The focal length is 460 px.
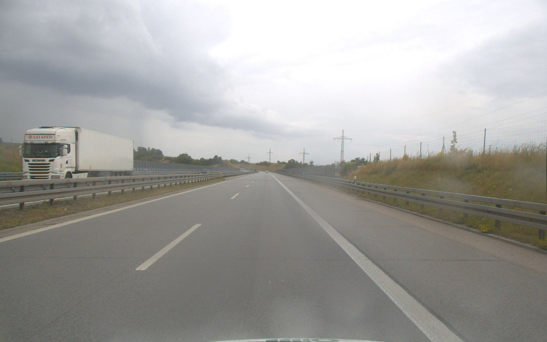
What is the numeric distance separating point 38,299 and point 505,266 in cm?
689

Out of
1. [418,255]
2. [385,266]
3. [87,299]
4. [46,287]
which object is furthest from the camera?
[418,255]

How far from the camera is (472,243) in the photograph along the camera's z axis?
1009cm

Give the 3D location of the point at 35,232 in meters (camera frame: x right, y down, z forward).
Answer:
(-5.71, 1.45, 10.85)

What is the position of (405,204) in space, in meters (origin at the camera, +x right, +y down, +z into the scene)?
(5.65, 1.54, 20.32)

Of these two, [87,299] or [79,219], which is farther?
[79,219]

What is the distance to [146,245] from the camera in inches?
370

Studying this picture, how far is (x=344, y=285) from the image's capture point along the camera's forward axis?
615 cm

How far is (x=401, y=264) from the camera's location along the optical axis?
7686 millimetres

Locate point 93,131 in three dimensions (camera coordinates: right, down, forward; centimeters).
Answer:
(-1383, -265, 3442)

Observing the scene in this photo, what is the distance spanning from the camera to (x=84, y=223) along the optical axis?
13.0 meters

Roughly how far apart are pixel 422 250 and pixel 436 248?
0.36 metres

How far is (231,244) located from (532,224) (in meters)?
6.72

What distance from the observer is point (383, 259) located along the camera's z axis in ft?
26.4

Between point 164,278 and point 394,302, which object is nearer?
point 394,302

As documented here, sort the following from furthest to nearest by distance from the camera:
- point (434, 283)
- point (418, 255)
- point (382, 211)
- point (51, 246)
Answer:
point (382, 211), point (51, 246), point (418, 255), point (434, 283)

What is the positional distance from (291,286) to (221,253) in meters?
2.68

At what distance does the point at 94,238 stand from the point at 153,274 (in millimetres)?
3995

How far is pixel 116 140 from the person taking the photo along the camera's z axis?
40.0 meters

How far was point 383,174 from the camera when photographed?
35075mm

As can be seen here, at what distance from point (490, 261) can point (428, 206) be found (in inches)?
433

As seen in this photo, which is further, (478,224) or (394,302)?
(478,224)

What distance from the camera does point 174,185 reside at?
36.8m
